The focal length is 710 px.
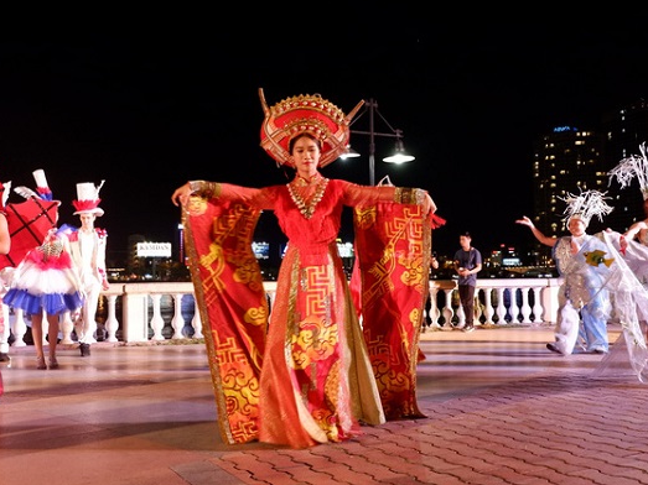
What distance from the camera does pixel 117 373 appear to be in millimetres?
7598

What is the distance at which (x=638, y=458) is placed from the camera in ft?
12.3

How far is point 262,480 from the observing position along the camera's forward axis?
347 centimetres

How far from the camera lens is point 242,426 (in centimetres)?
436

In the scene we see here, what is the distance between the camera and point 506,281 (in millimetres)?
13833

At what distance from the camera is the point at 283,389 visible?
4.28m

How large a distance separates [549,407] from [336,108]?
108 inches

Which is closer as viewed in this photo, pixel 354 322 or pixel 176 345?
pixel 354 322

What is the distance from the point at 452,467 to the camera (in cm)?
365

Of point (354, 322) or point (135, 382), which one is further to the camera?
point (135, 382)

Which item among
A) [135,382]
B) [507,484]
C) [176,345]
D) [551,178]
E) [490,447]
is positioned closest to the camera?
[507,484]

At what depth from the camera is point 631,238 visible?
719 centimetres

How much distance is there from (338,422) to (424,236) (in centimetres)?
150

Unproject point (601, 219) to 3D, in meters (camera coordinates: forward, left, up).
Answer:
(9.90, -3.88, 0.32)

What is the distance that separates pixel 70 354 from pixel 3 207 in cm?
368

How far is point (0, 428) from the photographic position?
4.79 m

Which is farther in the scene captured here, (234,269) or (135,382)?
(135,382)

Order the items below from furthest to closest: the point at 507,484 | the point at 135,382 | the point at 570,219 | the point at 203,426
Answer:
the point at 570,219 > the point at 135,382 > the point at 203,426 > the point at 507,484

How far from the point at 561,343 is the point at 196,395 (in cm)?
500

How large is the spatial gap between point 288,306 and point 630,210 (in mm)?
16093

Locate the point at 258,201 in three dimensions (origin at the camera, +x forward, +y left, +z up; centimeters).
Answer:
(464, 43, 27)

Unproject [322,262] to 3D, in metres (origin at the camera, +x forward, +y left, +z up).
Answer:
(4.50, 0.01, -0.13)

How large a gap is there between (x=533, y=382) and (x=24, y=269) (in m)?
5.59
